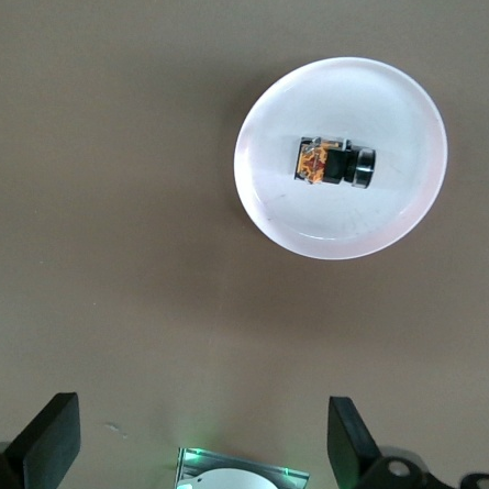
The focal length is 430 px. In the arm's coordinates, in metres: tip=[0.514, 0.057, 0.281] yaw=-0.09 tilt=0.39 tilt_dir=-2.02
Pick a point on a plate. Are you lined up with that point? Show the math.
Plate: pixel (360, 101)
Where the gripper would land: (260, 183)
Error right in the picture: about 0.085 m
Error up in the picture: about 0.076 m
Picture right, in the arm's axes = (cos(yaw), sin(yaw)) = (cos(-0.09), sin(-0.09)) = (0.996, -0.090)
Picture up, in the arm's axes = (-sin(yaw), cos(yaw)) = (0.090, 0.996)
Move = error right * picture right + error up * picture up = 0.085 * (0.996, -0.090) + 0.076 * (0.090, 0.996) = (0.091, 0.068) m
Target = tip + move = (0.514, 0.057) + (0.091, 0.068) = (0.605, 0.125) m
Length of the move = sqrt(0.091^2 + 0.068^2) = 0.114 m
Lined up (within 0.02 m)? 0.114 >= 0.02, so no
